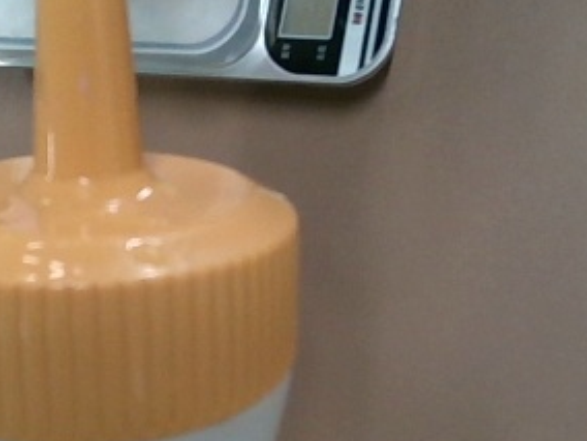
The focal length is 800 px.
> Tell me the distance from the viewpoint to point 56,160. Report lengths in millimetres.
about 90 millimetres
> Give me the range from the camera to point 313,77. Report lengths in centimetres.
about 31.1 centimetres
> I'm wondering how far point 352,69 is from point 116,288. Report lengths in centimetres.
about 24.3 centimetres
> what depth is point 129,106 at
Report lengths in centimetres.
about 9.3 centimetres
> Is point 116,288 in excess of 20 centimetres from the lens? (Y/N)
N
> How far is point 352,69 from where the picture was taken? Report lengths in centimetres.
about 30.6 centimetres
